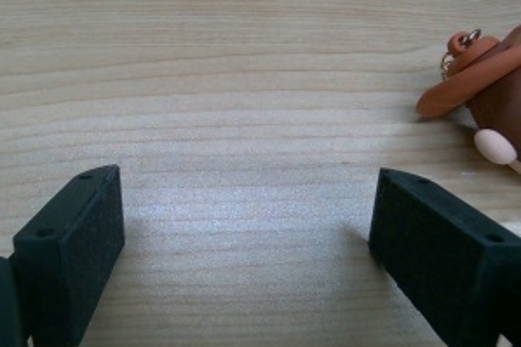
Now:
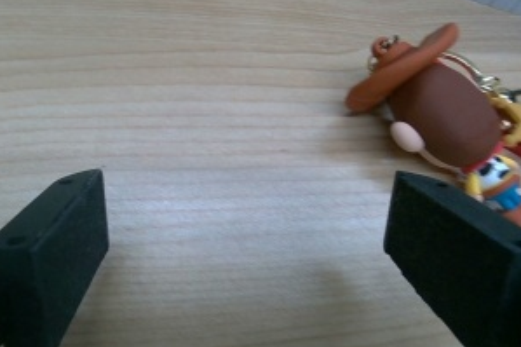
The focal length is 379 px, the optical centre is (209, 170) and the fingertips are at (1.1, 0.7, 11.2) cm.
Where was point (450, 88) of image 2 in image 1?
out of view
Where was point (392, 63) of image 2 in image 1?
[477, 62]
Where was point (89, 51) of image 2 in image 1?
[132, 59]
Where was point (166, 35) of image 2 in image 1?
[212, 39]
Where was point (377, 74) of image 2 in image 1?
[458, 75]
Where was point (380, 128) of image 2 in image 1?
[457, 135]
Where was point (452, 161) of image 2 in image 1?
out of view
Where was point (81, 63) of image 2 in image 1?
[124, 72]
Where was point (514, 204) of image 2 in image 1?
out of view
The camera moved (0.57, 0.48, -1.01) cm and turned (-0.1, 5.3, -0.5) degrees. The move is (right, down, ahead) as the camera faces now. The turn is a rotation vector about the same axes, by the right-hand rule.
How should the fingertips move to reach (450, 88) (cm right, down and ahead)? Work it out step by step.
Same point in image 1: out of view, so can't triangulate
Depth by eye ~ 11.7 cm
Right of the camera = (x - centre x) * depth / focal length = (450 - 209) * 11.7 / 379 = 7.4 cm
Down from the camera = (y - centre y) * depth / focal length = (88 - 170) * 11.7 / 379 = -2.5 cm
From the fingertips = (right, down, depth) - fingertips = (7.4, -2.5, 11.7) - (1.1, 0.7, 11.2) = (6.3, -3.2, 0.5) cm
Between the fingers? no
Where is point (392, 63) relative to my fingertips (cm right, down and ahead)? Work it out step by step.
Same point in image 1: (477, 62)
Lens distortion: small
With the camera's turn undone = (477, 62) rotated by (0.1, -5.3, 0.5) degrees = (428, 70)
Parallax in x = 428 - 392 = 36 px
Pixels from centre = 428 - 209 = 219 px
Depth = (focal length * move right - pixels from centre * move ahead) / parallax = (379 * 0.57 - 219 * (-1.01)) / 36 = (216.03 - (-221.19)) / 36 = 437.22 / 36 = 12.1 cm
Right of the camera = (x - centre x) * depth / focal length = (392 - 209) * 12.1 / 379 = 5.8 cm
Down from the camera = (y - centre y) * depth / focal length = (63 - 170) * 12.1 / 379 = -3.4 cm
From the fingertips = (right, down, depth) - fingertips = (5.8, -3.4, 12.1) - (1.1, 0.7, 11.2) = (4.7, -4.1, 0.9) cm
Between the fingers? no
